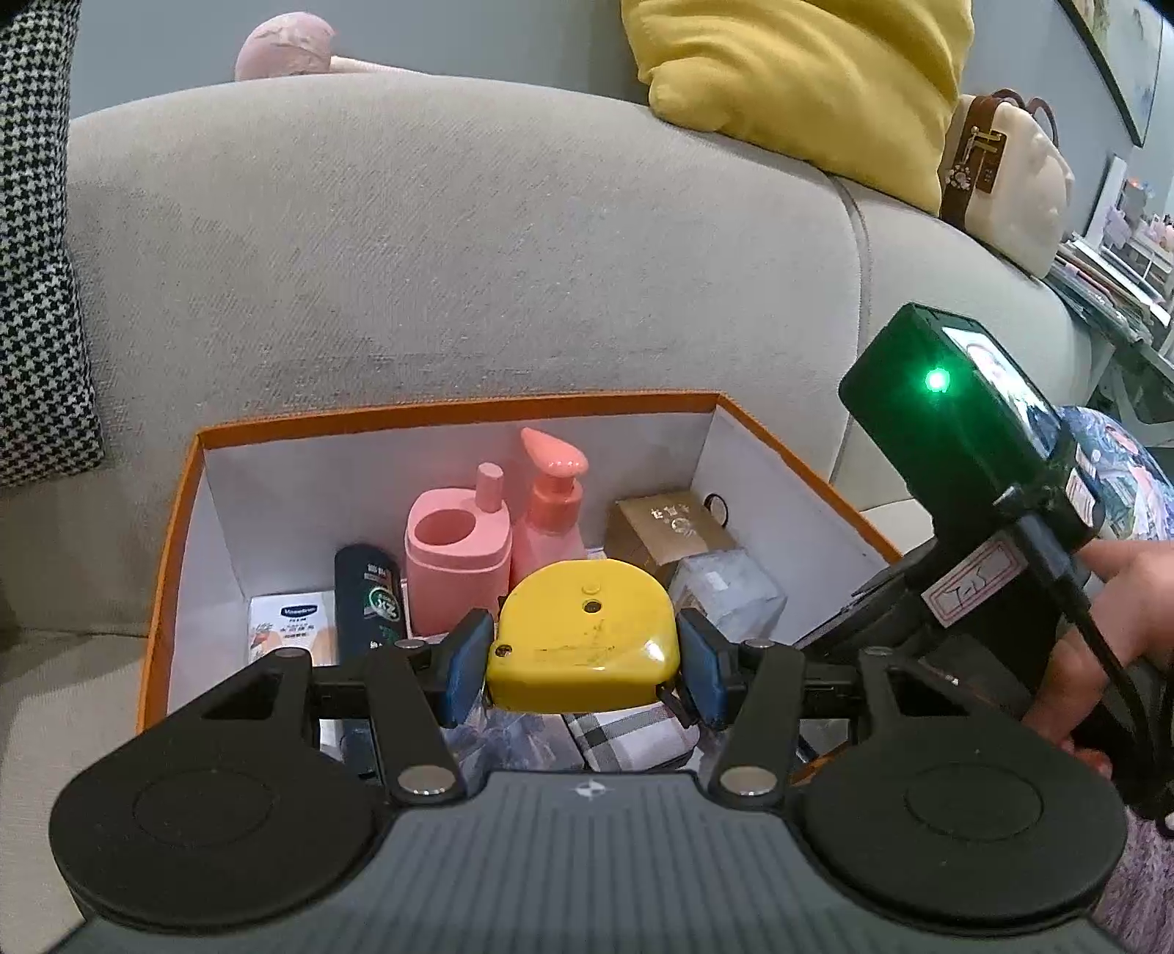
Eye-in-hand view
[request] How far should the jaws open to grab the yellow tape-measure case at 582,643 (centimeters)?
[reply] 4.4
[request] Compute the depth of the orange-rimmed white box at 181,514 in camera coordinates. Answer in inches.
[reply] 6.4
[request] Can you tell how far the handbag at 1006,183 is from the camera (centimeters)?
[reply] 44.9
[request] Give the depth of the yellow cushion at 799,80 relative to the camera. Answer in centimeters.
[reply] 28.7
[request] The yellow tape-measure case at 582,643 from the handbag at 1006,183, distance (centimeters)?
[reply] 74.8
